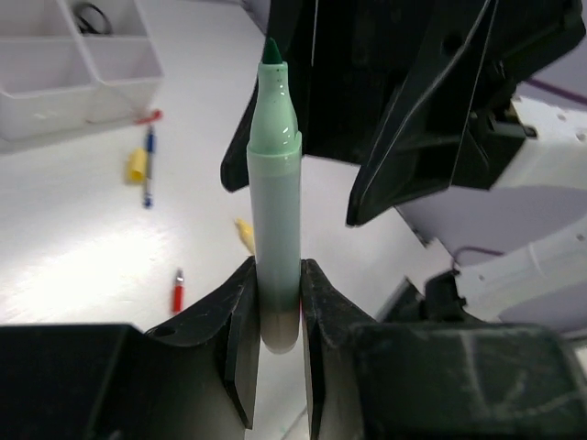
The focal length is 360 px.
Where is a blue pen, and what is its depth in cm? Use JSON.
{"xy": [148, 202], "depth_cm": 44.6}
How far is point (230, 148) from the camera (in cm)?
15.1
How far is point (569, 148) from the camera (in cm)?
26.7
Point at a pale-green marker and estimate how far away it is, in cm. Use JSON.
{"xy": [273, 148], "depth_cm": 9.1}
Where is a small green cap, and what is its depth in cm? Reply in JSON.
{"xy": [271, 57], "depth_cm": 8.6}
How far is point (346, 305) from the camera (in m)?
0.091
